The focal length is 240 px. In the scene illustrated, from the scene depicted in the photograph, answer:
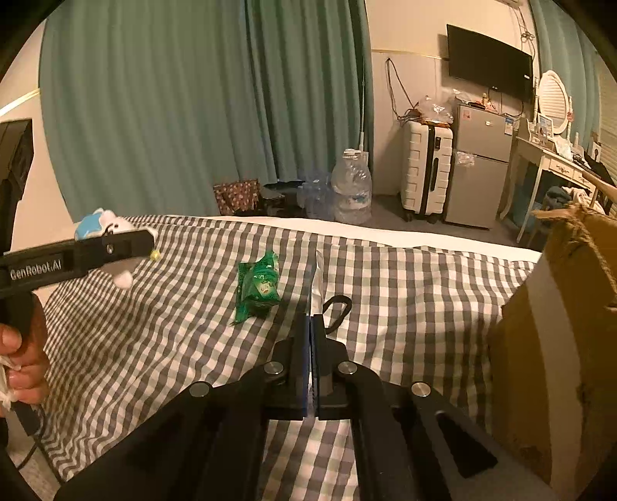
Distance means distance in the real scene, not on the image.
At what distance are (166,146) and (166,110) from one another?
7.58 inches

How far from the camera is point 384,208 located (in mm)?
1614

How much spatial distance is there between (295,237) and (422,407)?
26.6 cm

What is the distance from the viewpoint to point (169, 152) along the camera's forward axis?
0.95 metres

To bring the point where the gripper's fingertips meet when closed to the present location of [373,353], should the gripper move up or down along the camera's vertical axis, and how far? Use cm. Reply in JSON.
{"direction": "down", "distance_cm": 4.5}

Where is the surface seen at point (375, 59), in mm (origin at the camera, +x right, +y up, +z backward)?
(473, 1394, -1188)

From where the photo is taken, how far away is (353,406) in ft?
0.21

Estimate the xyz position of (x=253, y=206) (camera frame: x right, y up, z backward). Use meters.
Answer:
(-0.371, 0.357, -1.588)

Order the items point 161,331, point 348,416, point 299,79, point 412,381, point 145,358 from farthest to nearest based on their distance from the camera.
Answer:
point 299,79
point 161,331
point 145,358
point 412,381
point 348,416

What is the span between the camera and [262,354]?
0.20m

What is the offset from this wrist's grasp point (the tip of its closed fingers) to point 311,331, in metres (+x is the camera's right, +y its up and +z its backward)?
(0.001, 0.002, 0.020)

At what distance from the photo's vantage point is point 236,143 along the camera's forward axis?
5.146 feet

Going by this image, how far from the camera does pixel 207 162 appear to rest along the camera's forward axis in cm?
131.5

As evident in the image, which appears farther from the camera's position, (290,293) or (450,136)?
(450,136)

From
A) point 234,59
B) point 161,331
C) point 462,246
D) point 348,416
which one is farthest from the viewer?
point 234,59

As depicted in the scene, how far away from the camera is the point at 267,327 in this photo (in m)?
0.22

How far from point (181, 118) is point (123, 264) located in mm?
1230

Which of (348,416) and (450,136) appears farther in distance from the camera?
(450,136)

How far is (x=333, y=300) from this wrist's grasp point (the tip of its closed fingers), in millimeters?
105

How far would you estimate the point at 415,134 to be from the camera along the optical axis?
43.91 inches

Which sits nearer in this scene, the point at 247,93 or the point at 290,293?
the point at 290,293

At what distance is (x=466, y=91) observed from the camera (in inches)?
42.22

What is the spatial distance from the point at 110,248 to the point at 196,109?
4.661 ft

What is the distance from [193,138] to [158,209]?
0.45 meters

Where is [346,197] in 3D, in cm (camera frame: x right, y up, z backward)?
(22.6, 36.1, -135.8)

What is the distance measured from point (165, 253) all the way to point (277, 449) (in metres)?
0.32

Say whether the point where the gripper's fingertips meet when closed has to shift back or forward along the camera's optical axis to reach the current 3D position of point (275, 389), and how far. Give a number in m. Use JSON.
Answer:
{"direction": "back", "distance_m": 0.055}
